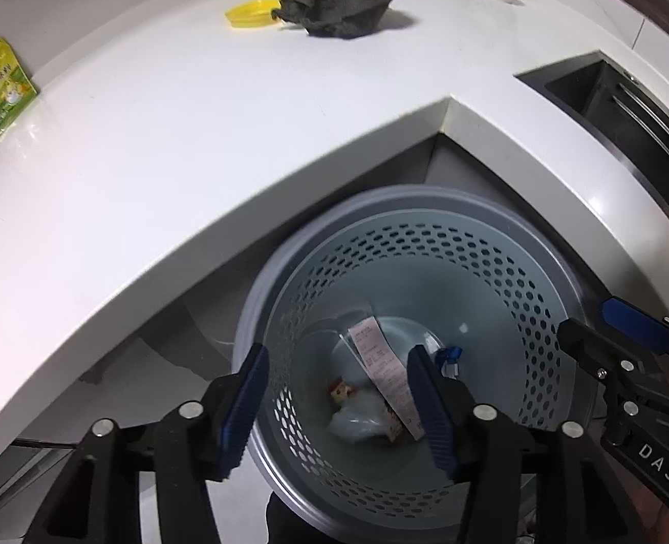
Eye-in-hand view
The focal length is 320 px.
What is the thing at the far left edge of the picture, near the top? It is a green and yellow printed packet.
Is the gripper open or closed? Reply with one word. Open
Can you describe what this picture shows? A black gripper with blue pads is held over a grey perforated bin with a few pieces of rubbish inside, next to a white counter.
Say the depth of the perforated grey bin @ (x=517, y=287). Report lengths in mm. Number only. 249
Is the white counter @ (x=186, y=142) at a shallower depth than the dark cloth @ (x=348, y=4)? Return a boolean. True
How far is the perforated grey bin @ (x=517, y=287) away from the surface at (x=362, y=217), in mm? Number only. 155
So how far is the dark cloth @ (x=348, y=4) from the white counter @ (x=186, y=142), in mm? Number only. 185
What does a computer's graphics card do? It processes and renders the images that a computer shows on its screen.
